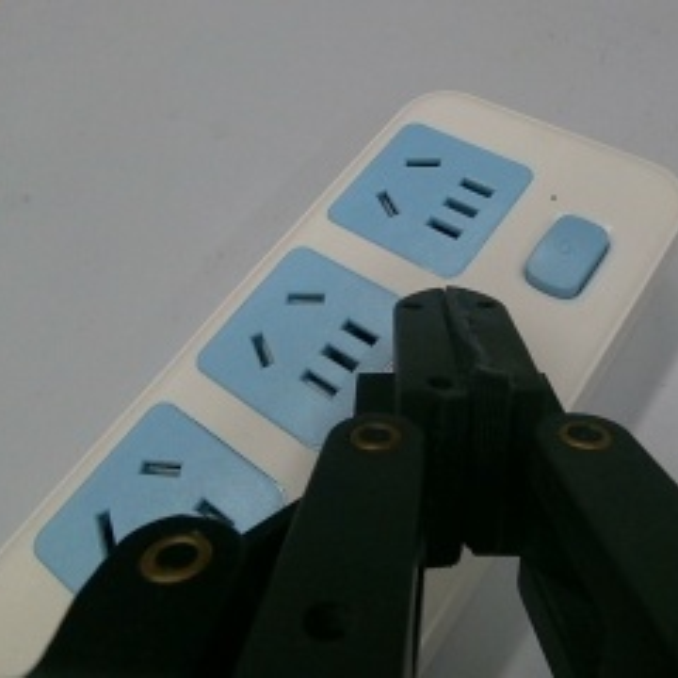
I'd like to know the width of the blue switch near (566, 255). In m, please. about 0.012 metres
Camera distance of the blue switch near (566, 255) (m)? about 0.121 metres
